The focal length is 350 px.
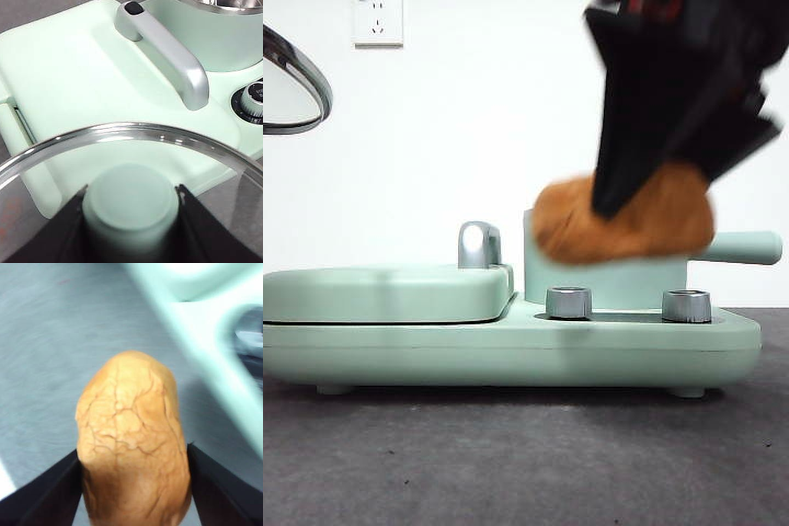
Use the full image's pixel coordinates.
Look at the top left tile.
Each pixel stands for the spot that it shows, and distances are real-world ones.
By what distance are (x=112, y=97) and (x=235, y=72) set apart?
149 millimetres

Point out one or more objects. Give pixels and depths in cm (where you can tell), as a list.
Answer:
- steamer (225, 3)
- glass lid (241, 214)
- flat griddle cover (71, 76): 35.1 cm
- chrome handle (168, 61): 32.0 cm

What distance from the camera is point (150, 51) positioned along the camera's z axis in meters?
0.369

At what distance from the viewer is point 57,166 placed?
0.177 meters

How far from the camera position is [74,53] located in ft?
1.213

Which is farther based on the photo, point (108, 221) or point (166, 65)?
point (166, 65)

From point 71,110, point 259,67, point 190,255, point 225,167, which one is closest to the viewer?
point 190,255

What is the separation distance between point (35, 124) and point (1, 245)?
182 mm

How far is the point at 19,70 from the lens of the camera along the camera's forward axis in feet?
1.169

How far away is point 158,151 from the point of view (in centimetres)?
18.5

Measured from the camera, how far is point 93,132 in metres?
0.184

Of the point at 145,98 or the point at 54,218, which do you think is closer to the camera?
the point at 54,218

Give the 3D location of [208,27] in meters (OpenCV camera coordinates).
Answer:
(0.077, -0.104, 0.343)

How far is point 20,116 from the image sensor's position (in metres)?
0.344

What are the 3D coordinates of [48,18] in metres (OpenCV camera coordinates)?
(-0.098, -0.134, 0.407)

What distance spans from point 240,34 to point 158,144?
213 millimetres

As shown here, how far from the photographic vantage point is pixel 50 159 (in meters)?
0.177

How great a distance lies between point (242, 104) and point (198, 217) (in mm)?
282
